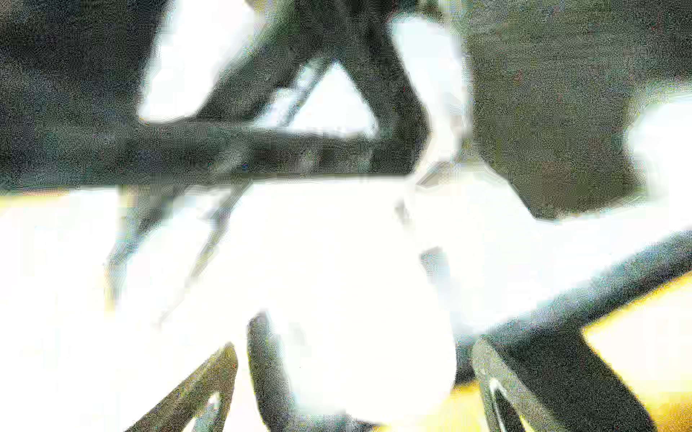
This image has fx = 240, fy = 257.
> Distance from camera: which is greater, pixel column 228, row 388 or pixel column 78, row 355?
Pixel column 78, row 355.
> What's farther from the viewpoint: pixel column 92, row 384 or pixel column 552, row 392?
Pixel column 92, row 384.
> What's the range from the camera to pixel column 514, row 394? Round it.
7 cm.
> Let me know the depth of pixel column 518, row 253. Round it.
13 cm.
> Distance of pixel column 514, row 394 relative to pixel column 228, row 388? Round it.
10 cm.
